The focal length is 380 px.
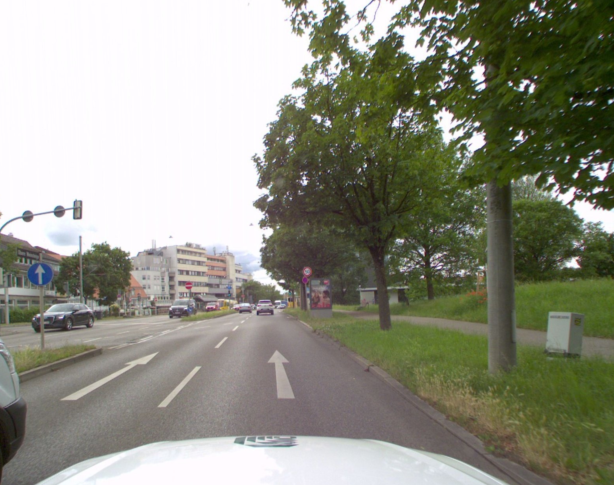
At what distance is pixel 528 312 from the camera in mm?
13602

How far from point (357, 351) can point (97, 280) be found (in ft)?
161

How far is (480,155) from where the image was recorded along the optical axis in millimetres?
3755

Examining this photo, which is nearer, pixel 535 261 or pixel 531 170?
pixel 531 170

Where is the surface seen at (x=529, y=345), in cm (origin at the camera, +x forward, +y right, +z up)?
(741, 403, -191)

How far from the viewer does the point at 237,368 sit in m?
7.50

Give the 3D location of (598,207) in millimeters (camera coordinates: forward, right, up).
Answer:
(4794, 3203, 343)

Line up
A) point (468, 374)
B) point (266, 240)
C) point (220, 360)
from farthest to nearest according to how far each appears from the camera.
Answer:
point (266, 240)
point (220, 360)
point (468, 374)

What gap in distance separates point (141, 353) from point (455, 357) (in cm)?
762

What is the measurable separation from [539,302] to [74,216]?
20.6 metres

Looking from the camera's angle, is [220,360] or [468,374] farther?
[220,360]

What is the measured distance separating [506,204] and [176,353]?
26.4 feet

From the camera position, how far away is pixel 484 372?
219 inches

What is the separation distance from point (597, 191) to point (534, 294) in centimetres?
1250

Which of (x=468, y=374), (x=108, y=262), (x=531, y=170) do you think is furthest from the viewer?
(x=108, y=262)

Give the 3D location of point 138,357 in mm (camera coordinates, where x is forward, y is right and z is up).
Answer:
(8844, -4243, -2816)

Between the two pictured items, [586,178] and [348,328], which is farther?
[348,328]

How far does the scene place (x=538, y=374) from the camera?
557cm

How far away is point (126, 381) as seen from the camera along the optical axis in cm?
623

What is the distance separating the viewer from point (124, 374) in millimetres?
6856

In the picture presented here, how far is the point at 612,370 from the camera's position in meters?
5.80

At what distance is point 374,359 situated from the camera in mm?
7815

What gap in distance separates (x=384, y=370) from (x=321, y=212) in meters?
7.12
